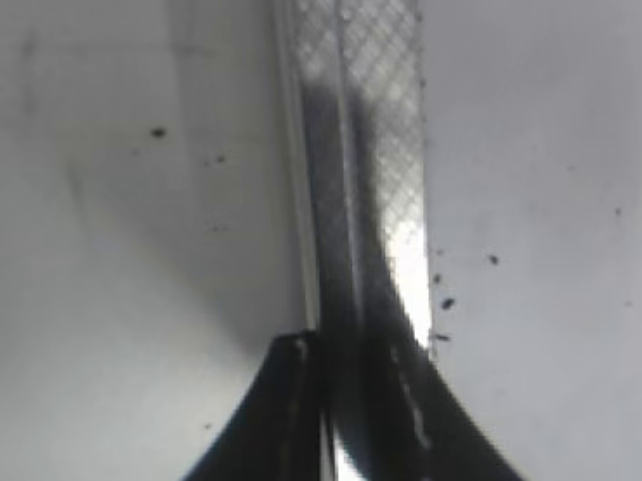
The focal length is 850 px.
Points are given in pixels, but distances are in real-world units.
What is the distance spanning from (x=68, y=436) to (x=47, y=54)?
6.2cm

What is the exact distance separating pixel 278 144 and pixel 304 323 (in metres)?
0.031

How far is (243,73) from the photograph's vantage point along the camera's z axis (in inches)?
4.71

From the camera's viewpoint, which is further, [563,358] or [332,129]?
[563,358]

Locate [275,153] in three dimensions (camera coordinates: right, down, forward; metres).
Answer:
(-0.007, -0.013, 0.123)

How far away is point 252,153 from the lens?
124 mm

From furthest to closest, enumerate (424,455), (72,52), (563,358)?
(563,358)
(72,52)
(424,455)

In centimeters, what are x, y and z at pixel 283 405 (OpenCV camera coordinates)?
(-0.4, 1.9, 9.9)

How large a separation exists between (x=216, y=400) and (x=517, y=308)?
0.170ft

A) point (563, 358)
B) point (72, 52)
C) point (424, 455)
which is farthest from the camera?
point (563, 358)

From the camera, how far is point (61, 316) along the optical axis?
5.13 inches

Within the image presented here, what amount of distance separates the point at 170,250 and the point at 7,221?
0.024 meters

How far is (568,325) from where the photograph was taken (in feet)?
0.480

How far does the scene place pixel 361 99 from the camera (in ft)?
0.372

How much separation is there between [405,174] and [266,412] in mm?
40

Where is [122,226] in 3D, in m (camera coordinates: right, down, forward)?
(-0.029, -0.002, 0.126)

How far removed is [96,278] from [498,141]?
0.065 m

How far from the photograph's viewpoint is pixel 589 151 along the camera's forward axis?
136mm

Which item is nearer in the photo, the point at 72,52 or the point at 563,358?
the point at 72,52

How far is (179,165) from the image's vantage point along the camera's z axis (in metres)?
0.124

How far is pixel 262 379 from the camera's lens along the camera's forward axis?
0.106 metres

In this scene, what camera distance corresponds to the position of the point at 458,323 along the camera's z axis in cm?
14.1
